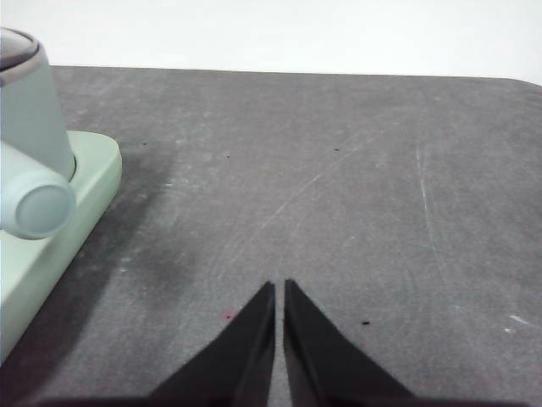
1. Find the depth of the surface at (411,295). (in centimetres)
26.9 centimetres
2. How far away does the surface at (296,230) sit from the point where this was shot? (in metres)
0.325 metres
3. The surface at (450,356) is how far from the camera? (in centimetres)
23.1 centimetres
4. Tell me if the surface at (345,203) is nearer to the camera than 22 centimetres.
no
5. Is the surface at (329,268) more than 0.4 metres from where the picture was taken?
no
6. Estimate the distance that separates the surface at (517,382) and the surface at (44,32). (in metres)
0.800 metres
